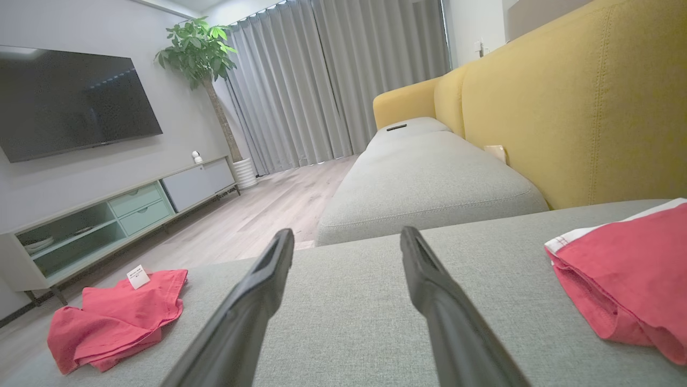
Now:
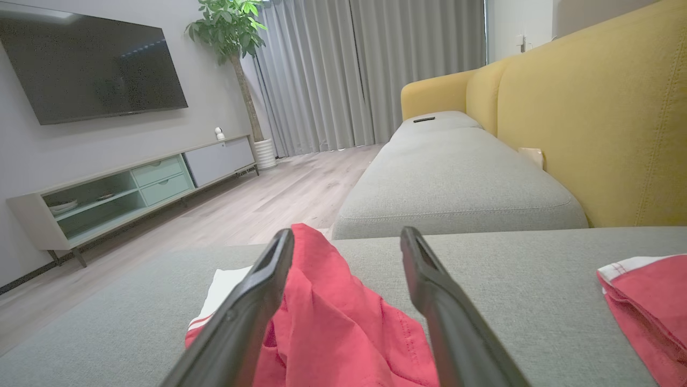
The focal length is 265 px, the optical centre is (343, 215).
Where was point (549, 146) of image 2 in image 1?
[509, 142]
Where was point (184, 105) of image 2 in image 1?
[159, 132]
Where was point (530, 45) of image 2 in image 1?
[487, 50]
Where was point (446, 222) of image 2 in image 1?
[420, 220]
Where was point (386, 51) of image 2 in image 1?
[355, 65]
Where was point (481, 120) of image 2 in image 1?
[449, 123]
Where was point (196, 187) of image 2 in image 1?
[177, 212]
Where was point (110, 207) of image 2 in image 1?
[88, 240]
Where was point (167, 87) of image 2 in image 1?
[140, 115]
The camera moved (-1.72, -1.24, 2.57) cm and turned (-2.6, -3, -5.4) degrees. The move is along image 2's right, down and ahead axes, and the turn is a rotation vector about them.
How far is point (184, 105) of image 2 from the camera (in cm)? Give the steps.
In image 1: (159, 132)
Lens distortion: small
Without the rotation = (159, 132) rotated by (2.6, 3, 5.4) degrees = (185, 105)
Disparity in x = 185 - 184 = 1 px, too small to triangulate
Estimated depth ≈ 260.4 cm
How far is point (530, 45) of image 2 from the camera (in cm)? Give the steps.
In image 1: (487, 50)
Lens distortion: small
Without the rotation = (487, 50) rotated by (2.6, 3, 5.4) degrees = (527, 43)
Disparity in x = 527 - 530 = -3 px, too small to triangulate
Estimated depth ≈ 165.4 cm
